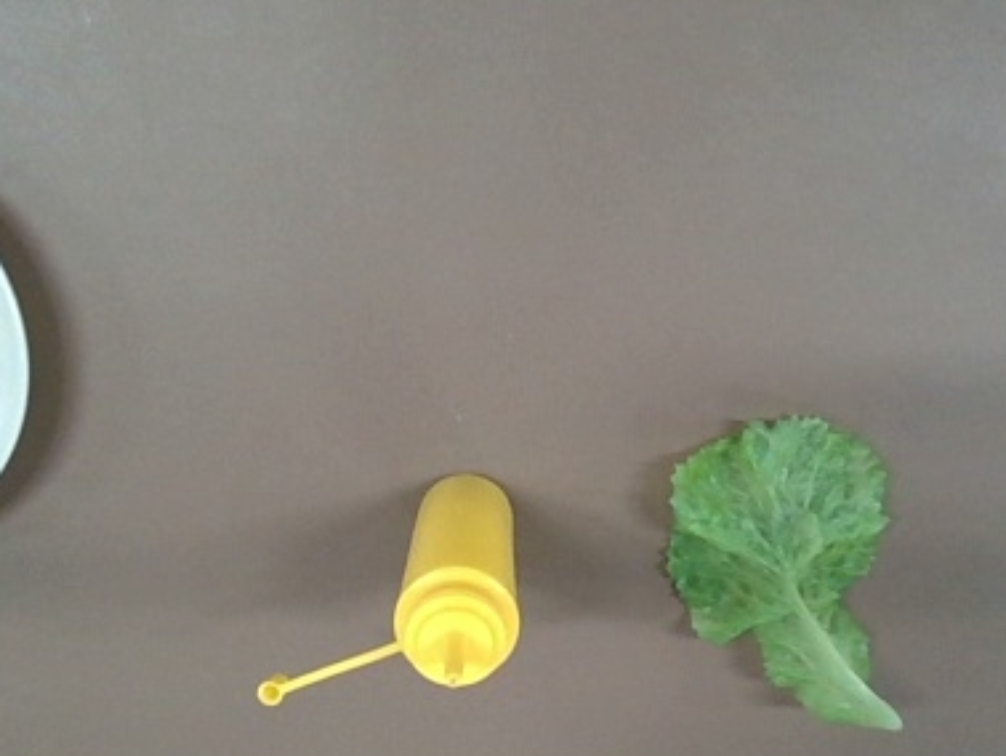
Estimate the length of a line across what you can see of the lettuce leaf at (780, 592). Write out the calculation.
Physical size ≈ 13.7 cm
Edge pixels: (770, 420), (787, 689)
Size in the image = √((787 − 770)² + (689 − 420)²) = 270 px
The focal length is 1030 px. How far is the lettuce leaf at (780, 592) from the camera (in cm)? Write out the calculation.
Distance from the camera = focal length × physical size / size in the image = 1030 × 13.7 / 270 = 52.3 cm
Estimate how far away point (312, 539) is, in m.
0.524
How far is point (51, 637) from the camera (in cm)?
53.8
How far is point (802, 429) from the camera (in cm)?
50.6
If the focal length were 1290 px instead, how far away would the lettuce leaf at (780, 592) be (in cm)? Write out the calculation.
Distance from the camera = focal length × physical size / size in the image = 1290 × 13.7 / 270 = 65.5 cm
